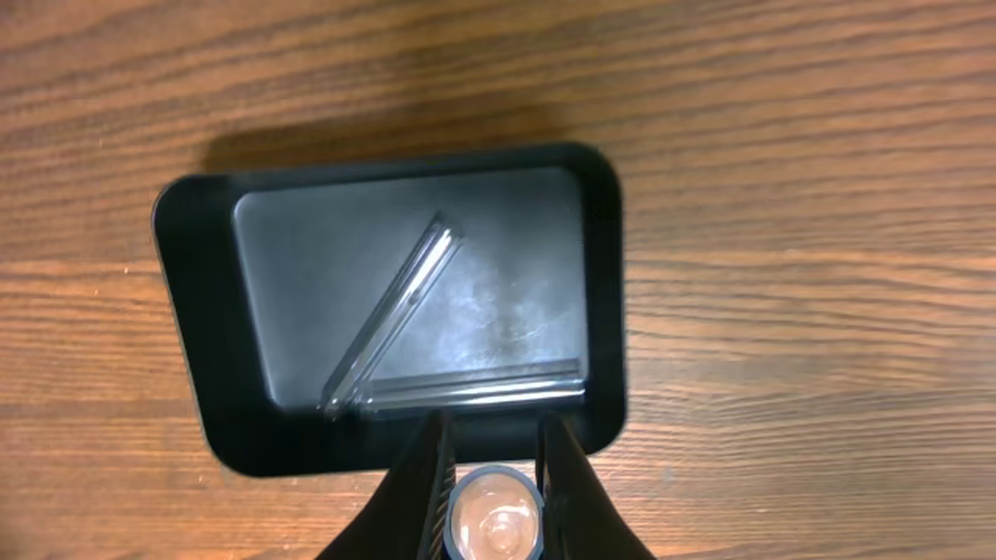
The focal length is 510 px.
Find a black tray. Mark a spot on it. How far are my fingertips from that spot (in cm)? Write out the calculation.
Where the fingertips would meet: at (497, 441), depth ≈ 9.9 cm
Black tray: at (285, 241), depth ≈ 24.0 cm
Ahead = object depth - fingertip depth = 24.0 - 9.9 = 14.1 cm
Right of the fingertips ≈ -9.9 cm
Down from the fingertips ≈ -5.1 cm
Straight-line distance = √(ahead² + right² + down²) = √(14.1² + (-9.9)² + (-5.1)²) = 18.0 cm
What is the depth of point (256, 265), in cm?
24.3
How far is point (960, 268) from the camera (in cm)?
24.3
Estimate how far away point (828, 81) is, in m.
0.225
